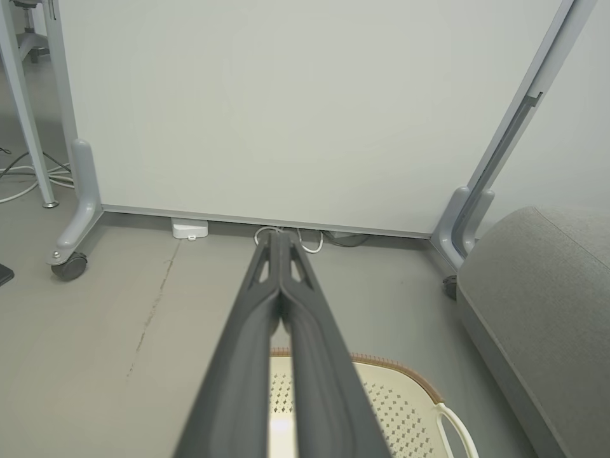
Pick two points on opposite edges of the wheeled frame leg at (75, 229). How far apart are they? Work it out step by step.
Real size ≈ 27.7 cm
Endpoints: (65, 280), (92, 157)
Apparent size = √((92 - 65)² + (280 - 157)²) = 126 px
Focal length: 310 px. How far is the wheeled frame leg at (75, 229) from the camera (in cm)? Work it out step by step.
Distance from the camera = focal length × real size / apparent size = 310 × 27.7 / 126 = 68.2 cm
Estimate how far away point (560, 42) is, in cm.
63.3
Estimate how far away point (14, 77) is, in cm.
68.5
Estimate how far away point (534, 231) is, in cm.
52.9
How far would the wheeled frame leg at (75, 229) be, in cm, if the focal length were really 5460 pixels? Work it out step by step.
Distance from the camera = focal length × real size / apparent size = 5460 × 27.7 / 126 = 1200.3 cm
